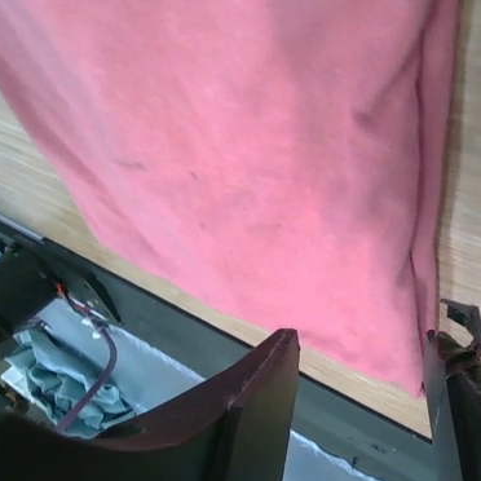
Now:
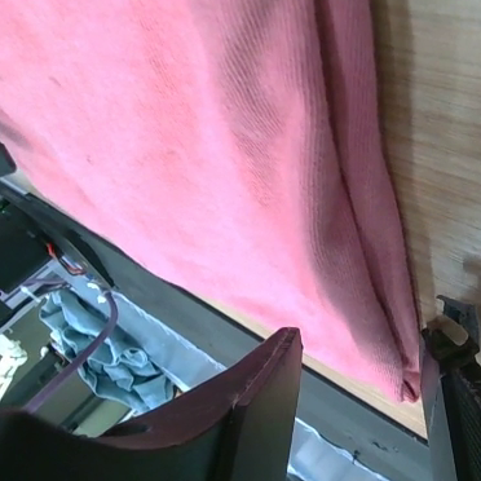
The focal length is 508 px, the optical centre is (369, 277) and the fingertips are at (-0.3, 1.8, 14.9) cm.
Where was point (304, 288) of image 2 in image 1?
[358, 315]
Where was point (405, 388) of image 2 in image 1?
[421, 389]
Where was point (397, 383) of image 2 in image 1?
[420, 382]
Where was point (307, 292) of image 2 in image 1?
[359, 317]
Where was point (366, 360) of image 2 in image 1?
[399, 365]
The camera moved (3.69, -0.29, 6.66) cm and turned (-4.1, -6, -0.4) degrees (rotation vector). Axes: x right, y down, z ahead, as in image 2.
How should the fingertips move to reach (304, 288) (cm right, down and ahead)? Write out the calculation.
Same point in image 1: (358, 315)
Lens distortion: small
With the camera's turn undone = (358, 315) rotated by (4.1, 6, 0.4) degrees = (411, 279)
Disparity in x = 411 - 304 = 107 px
Pixels from centre = 411 - 369 = 42 px
Depth = (focal length * move right - pixels from centre * move ahead) / disparity = (508 * 3.69 - 42 * 6.66) / 107 = (1874.52 - 279.72) / 107 = 1594.8 / 107 = 14.9 cm
Right of the camera = (x - centre x) * depth / focal length = (304 - 369) * 14.9 / 508 = -1.9 cm
Down from the camera = (y - centre y) * depth / focal length = (288 - 277) * 14.9 / 508 = 0.3 cm
Offset = (right, down, depth) - fingertips = (-1.9, 0.3, 14.9) - (-0.3, 1.8, 14.9) = (-1.6, -1.5, 0.0) cm
Between the fingers? maybe
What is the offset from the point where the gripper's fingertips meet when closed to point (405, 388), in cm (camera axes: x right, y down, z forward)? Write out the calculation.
Same point in image 1: (421, 389)
Lens distortion: small
With the camera's turn undone = (421, 389) rotated by (4.1, 6, 0.4) degrees = (474, 353)
Disparity in x = 474 - 405 = 69 px
Pixels from centre = 474 - 369 = 105 px
Depth = (focal length * move right - pixels from centre * move ahead) / disparity = (508 * 3.69 - 105 * 6.66) / 69 = (1874.52 - 699.3) / 69 = 1175.22 / 69 = 17.0 cm
Right of the camera = (x - centre x) * depth / focal length = (405 - 369) * 17.0 / 508 = 1.2 cm
Down from the camera = (y - centre y) * depth / focal length = (388 - 277) * 17.0 / 508 = 3.7 cm
Offset = (right, down, depth) - fingertips = (1.2, 3.7, 17.0) - (-0.3, 1.8, 14.9) = (1.5, 1.9, 2.1) cm
Between the fingers? no
